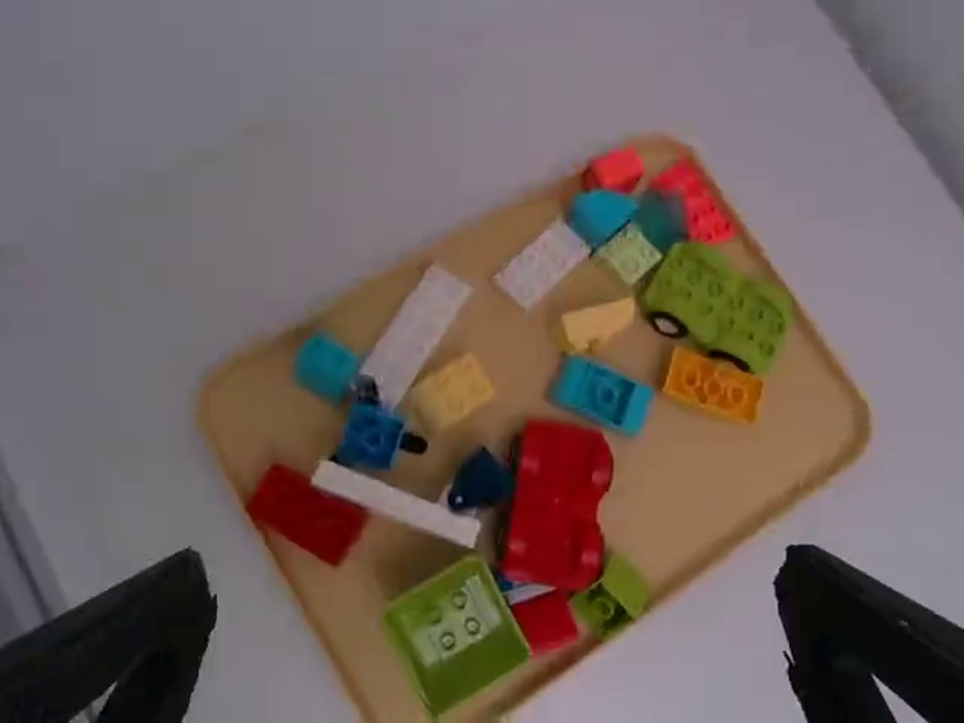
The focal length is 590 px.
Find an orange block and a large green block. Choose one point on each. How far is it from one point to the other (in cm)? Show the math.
Orange block: pixel (711, 387), depth ≈ 37.9 cm
Large green block: pixel (455, 631), depth ≈ 33.6 cm
Gap in the image plane ≈ 21.4 cm
Depth gap = 37.9 − 33.6 = 4.3 cm
Distance = √(gap in the image plane² + depth gap²) = √(21.4² + 4.3²) = 21.8 cm
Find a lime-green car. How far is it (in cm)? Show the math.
Position in the image: (717, 308)
Edges: (653, 270), (781, 345)
Size in pixels = √((781 − 653)² + (345 − 270)²) = 148 px
True size ≈ 9.8 cm
Distance = focal length × true size ÷ size in pixels = 590 × 9.8 ÷ 148 = 39.1 cm
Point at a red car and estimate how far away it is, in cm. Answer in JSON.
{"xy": [558, 505], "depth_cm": 34.8}
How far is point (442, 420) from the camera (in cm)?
36.0
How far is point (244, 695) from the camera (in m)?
0.341
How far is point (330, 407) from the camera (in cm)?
37.3
